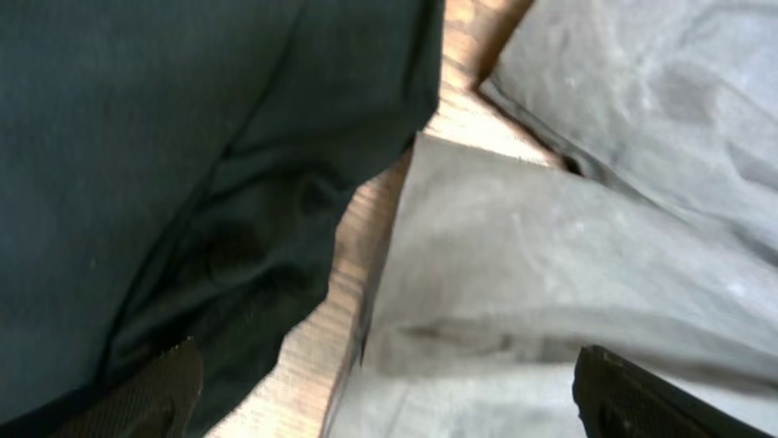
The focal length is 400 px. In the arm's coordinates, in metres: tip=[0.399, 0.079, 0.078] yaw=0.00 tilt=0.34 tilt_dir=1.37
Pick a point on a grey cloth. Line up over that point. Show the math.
Grey cloth: at (539, 268)
Spot straight below the gripper: (375, 271)
Gap right in the picture ~ 0.077 m
Gap up in the picture ~ 0.001 m
Picture right, in the arm's axes = (cos(yaw), sin(yaw)) = (cos(0.00), sin(0.00)) = (1.000, 0.000)
Picture up, in the arm's axes = (-sin(yaw), cos(yaw)) = (0.000, 1.000)
Move = gap right * picture right + gap up * picture up = 0.077 * (1.000, 0.000) + 0.001 * (0.000, 1.000) = (0.077, 0.001) m
New position = tip + move = (0.399, 0.079) + (0.077, 0.001) = (0.476, 0.080) m
Length of the move = sqrt(0.077**2 + 0.001**2) = 0.077 m
Lined up already (within 0.02 m)? 0.077 >= 0.02, so no
